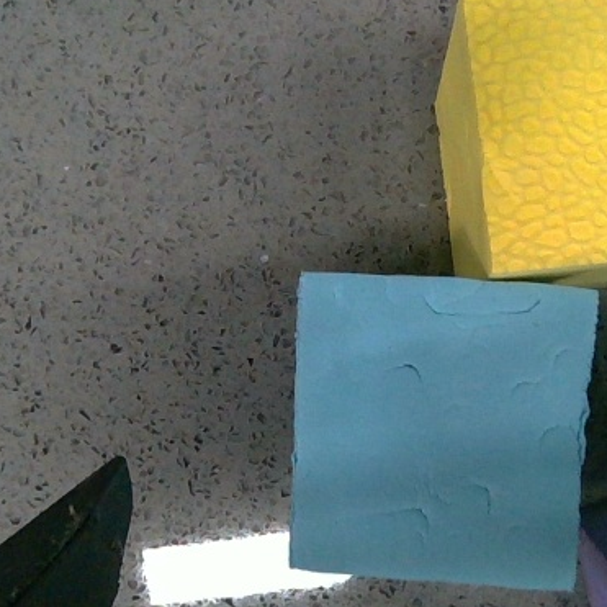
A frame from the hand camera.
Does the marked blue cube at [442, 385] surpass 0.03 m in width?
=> yes
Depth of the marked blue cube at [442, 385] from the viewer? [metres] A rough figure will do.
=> ~0.12 m
